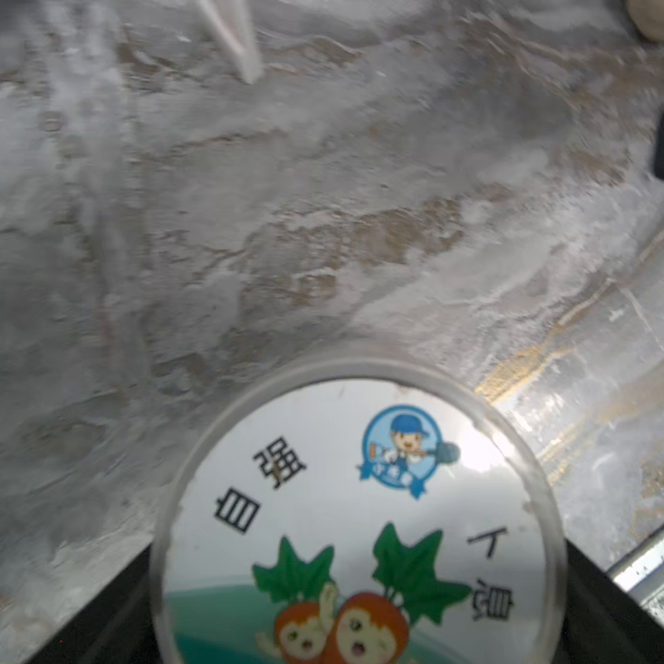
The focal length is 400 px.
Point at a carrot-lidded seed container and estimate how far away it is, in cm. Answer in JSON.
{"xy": [359, 559], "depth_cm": 7.3}
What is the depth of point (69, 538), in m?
0.192
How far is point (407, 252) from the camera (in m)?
0.203
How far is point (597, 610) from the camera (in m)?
0.072
